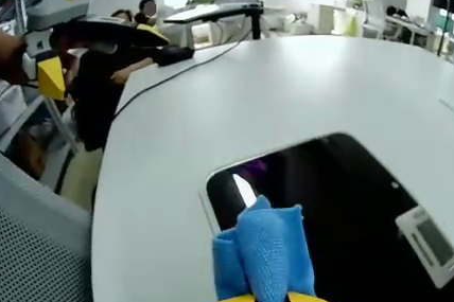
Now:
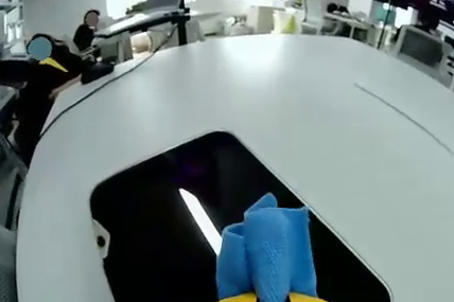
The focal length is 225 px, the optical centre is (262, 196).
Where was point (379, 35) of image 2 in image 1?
[438, 42]
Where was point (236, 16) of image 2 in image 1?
[296, 13]
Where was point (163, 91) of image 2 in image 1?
[263, 83]
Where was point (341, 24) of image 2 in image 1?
[401, 29]
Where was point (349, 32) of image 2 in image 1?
[409, 37]
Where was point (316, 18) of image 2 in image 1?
[378, 21]
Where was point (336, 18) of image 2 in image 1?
[397, 22]
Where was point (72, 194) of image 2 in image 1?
[175, 179]
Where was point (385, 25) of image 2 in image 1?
[444, 33]
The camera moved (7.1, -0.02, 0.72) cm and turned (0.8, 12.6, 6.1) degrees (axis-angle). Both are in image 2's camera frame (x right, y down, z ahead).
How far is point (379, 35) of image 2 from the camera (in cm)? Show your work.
Match in image 1: (438, 42)
Lens distortion: too large to triangulate
Depth by eye ≈ 276.4 cm
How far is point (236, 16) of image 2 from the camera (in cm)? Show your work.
Match in image 1: (296, 13)
Lens distortion: too large to triangulate
Depth by eye ≈ 354.7 cm
